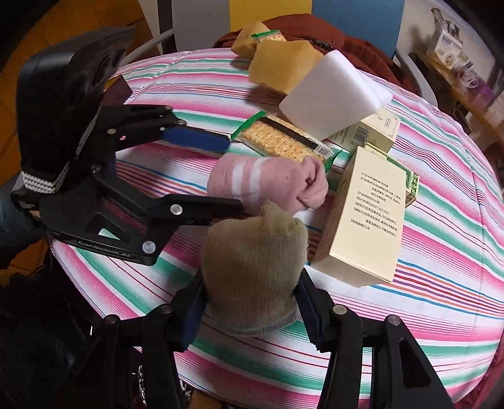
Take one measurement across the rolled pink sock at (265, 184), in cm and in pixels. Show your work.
Real size ≈ 10.7 cm
Edges: (206, 182), (328, 187)
Size in the image = √((328 - 206)² + (187 - 182)²) = 122 px
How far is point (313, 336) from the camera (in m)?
0.070
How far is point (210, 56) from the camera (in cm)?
32.4
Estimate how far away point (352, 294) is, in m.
0.151
